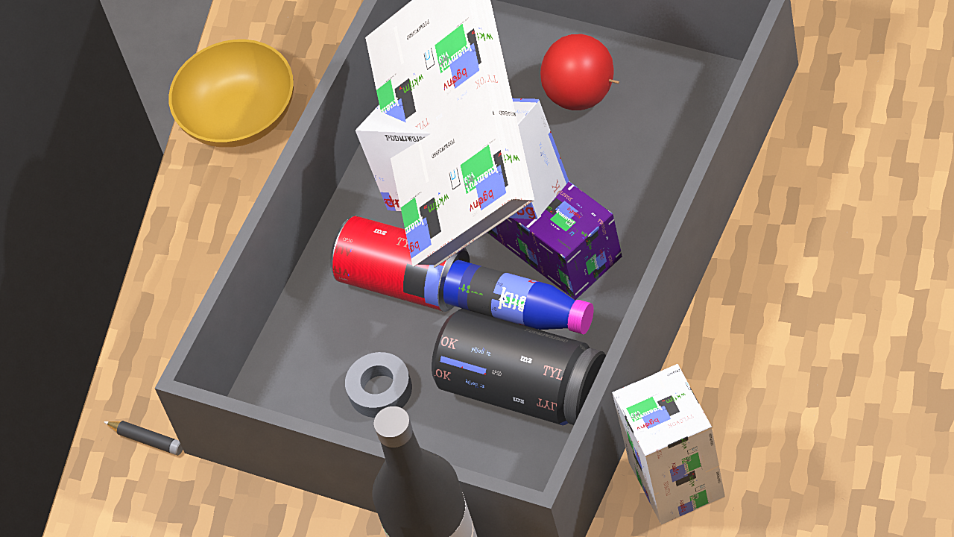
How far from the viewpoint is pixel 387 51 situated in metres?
3.051

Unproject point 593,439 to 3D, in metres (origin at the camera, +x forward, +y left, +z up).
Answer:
(2.877, -0.105, -0.154)

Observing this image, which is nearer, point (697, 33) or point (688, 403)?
point (688, 403)

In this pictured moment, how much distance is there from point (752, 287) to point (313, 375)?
42.8 centimetres

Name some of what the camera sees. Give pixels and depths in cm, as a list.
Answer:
- bowl [232, 92]: 327.5 cm
- book [463, 117]: 294.9 cm

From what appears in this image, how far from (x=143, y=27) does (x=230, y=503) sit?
1669 millimetres

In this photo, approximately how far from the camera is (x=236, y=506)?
9.865 ft

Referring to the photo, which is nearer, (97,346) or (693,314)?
(693,314)

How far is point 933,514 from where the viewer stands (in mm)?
2886

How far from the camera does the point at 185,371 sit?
2.971m

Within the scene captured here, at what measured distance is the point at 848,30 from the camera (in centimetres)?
320.0

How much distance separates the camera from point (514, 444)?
2.993 meters

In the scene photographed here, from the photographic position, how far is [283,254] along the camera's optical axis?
311.0 cm

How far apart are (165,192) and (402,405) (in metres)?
0.373

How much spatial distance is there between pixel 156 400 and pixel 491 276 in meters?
0.359

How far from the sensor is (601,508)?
9.658 ft

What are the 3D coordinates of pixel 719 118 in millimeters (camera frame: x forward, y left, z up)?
(3016, -229, 141)

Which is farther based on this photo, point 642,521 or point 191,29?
point 191,29
